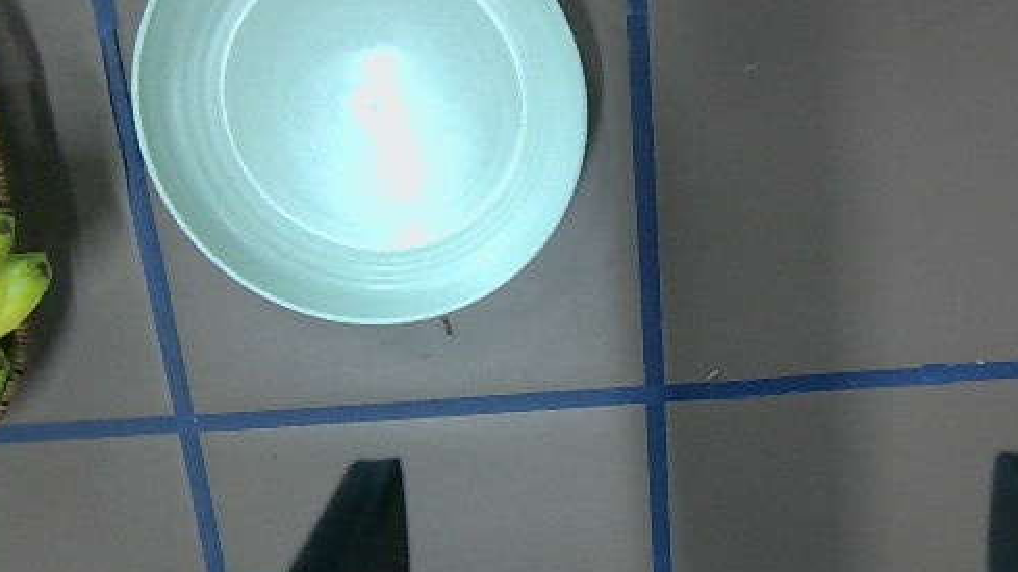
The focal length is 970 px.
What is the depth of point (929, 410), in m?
0.504
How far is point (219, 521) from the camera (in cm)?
51.1
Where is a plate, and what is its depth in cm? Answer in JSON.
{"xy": [363, 88], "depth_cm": 44.1}
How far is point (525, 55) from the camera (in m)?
0.433
